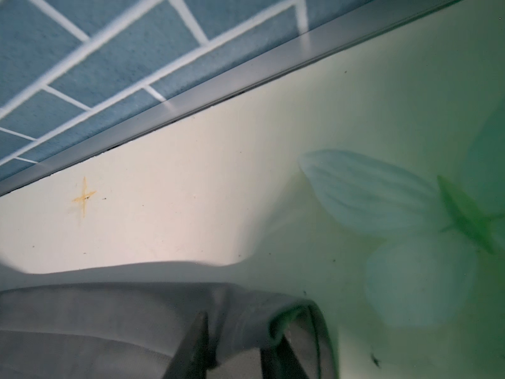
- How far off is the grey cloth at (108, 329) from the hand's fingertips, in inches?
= 4.0
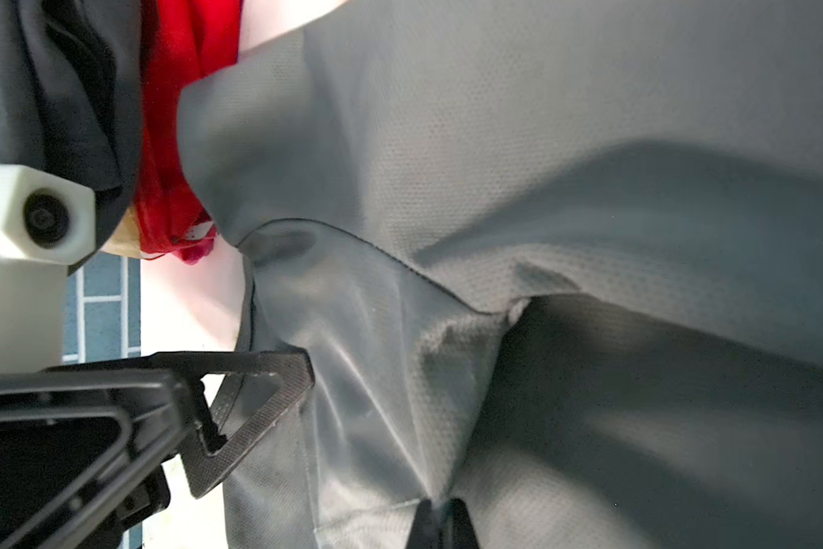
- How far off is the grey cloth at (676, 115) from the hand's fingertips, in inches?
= 3.8
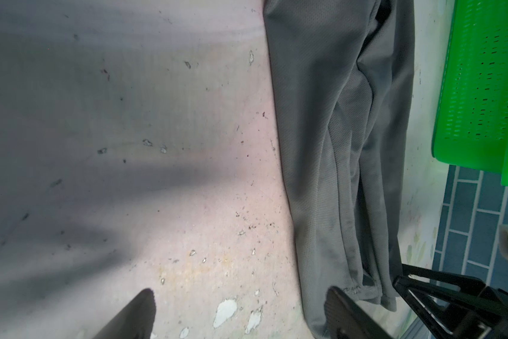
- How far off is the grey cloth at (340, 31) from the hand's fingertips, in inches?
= 7.2
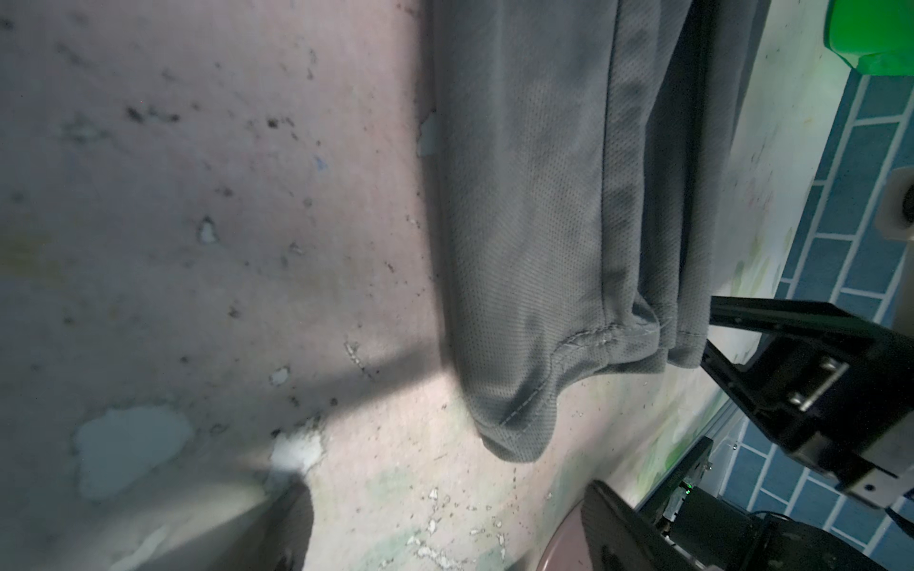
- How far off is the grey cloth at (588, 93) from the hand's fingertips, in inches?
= 4.8
